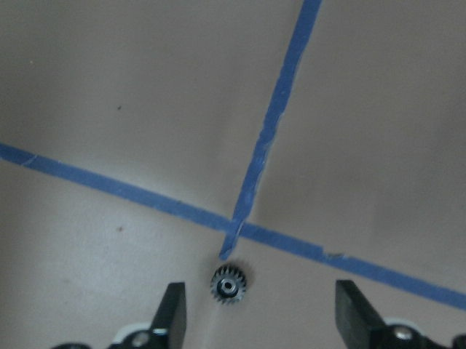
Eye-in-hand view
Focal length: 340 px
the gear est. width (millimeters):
22
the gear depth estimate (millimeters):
219
